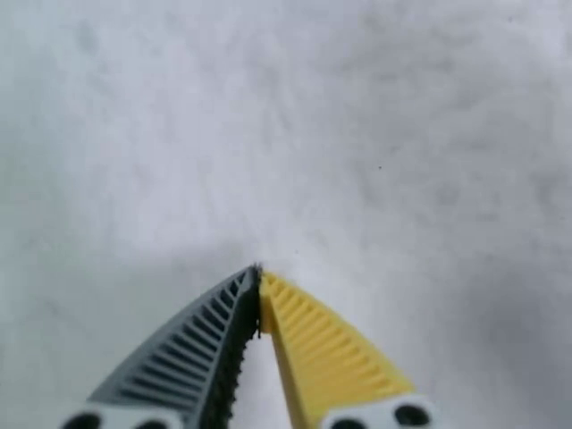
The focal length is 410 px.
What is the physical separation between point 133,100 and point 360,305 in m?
0.103

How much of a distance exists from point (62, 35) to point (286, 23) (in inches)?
3.11

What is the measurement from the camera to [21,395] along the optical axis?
132 millimetres

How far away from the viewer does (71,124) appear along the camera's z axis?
0.140 m

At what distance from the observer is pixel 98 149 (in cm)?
13.9

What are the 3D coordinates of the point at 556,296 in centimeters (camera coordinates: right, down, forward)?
(8.9, 2.8, 13.1)

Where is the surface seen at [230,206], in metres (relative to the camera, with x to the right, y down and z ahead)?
(-0.016, -0.001, 0.136)

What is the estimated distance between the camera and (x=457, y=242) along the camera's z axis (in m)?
0.133

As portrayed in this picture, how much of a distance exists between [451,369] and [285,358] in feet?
0.215

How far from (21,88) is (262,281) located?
108 mm

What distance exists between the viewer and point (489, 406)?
0.128 meters

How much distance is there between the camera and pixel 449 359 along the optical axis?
0.425 feet

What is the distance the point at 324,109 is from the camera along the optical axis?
13.8 cm

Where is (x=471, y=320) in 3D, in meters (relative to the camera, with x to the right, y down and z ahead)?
(0.062, 0.035, 0.130)

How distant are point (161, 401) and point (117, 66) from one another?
112 millimetres

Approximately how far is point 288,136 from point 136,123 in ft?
0.171

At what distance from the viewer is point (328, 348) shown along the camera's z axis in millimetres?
94

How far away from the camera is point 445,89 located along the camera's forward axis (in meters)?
0.137
